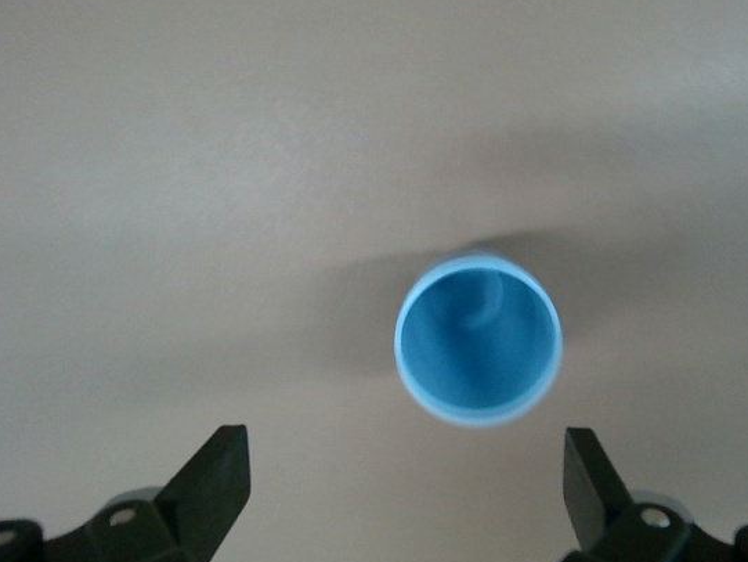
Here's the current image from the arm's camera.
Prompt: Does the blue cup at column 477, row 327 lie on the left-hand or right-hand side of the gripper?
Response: It's right for the blue cup at column 477, row 327.

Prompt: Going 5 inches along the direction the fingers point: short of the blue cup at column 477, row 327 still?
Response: Yes.

